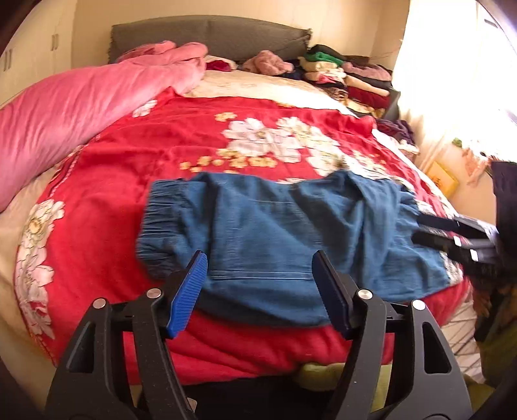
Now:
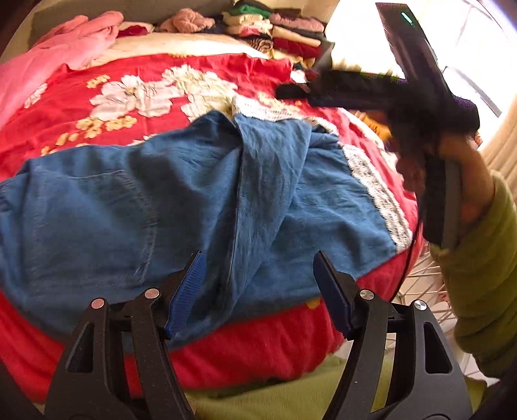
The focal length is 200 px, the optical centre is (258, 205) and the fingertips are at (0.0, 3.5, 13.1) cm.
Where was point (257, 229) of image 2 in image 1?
[375, 255]
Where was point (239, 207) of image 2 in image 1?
[365, 239]
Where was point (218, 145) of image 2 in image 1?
[346, 196]
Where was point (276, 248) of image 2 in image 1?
[382, 268]
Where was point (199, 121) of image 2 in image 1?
[333, 176]
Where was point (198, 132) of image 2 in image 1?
[332, 184]
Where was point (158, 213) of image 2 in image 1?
[320, 236]
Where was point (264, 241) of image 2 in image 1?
[377, 263]
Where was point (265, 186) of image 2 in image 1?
[378, 228]
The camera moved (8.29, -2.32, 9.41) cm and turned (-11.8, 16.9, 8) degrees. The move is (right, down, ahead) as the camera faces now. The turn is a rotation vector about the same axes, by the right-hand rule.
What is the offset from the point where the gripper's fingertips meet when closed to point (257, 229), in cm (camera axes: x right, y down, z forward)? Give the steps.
Same point in image 1: (375, 255)
Lens distortion: too large to triangulate
Estimated depth: about 16.8 cm
Right of the camera = (x - centre x) * depth / focal length = (257 - 258) * 16.8 / 200 = -0.1 cm
Down from the camera = (y - centre y) * depth / focal length = (229 - 205) * 16.8 / 200 = 2.0 cm
Offset = (right, down, depth) - fingertips = (-0.1, 2.0, 16.8) - (0.0, 3.5, 13.1) = (-0.1, -1.5, 3.7) cm
Would closing now pinch that exact spot? no
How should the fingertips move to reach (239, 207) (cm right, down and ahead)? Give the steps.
Same point in image 1: (365, 239)
Lens distortion: too large to triangulate
Estimated depth: about 16.4 cm
Right of the camera = (x - centre x) * depth / focal length = (239 - 258) * 16.4 / 200 = -1.6 cm
Down from the camera = (y - centre y) * depth / focal length = (207 - 205) * 16.4 / 200 = 0.2 cm
Offset = (right, down, depth) - fingertips = (-1.6, 0.2, 16.4) - (0.0, 3.5, 13.1) = (-1.6, -3.3, 3.3) cm
Would closing now pinch that exact spot? no
